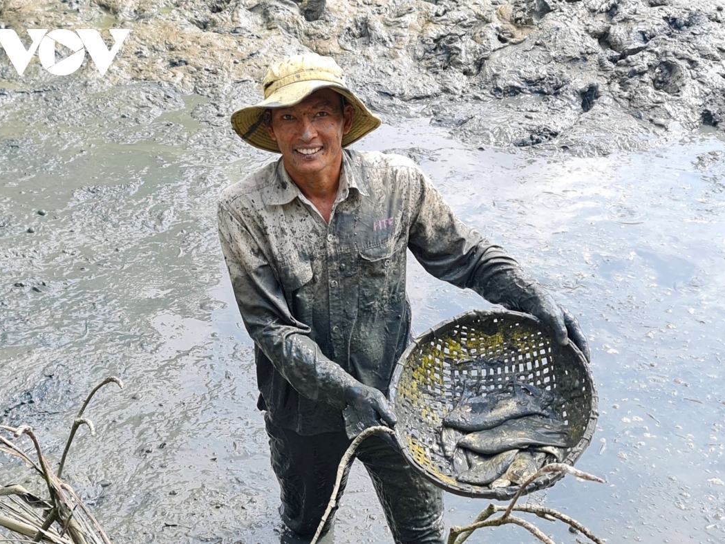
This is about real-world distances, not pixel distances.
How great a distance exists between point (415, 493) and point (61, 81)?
5.91 m

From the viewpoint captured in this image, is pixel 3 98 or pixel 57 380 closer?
pixel 57 380

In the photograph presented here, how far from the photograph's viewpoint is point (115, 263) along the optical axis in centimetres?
509

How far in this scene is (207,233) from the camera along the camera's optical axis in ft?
17.7

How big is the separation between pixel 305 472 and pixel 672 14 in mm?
6745

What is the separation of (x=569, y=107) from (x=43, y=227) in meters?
4.41

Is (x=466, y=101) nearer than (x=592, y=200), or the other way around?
(x=592, y=200)

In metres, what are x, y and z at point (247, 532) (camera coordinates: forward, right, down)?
(3.30, -0.47, 1.06)

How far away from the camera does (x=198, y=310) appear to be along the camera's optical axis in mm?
4676

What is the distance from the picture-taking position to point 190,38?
792cm

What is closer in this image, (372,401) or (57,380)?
(372,401)

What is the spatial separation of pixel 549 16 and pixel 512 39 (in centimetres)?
44

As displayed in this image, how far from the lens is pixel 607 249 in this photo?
5.10 metres

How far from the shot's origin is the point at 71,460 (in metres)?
3.64

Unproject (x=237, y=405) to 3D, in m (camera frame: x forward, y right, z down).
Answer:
(3.98, -0.61, 0.65)

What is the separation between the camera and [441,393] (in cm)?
270

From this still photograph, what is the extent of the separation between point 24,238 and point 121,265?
2.44 ft

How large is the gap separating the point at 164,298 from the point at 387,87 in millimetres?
3584

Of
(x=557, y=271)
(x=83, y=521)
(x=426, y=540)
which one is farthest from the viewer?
(x=557, y=271)

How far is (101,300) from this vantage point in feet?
15.5

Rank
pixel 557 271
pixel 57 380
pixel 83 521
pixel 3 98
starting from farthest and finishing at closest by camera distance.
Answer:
1. pixel 3 98
2. pixel 557 271
3. pixel 57 380
4. pixel 83 521

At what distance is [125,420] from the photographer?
12.7 ft

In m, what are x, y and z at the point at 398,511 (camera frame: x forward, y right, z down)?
(2.80, 0.12, 0.83)
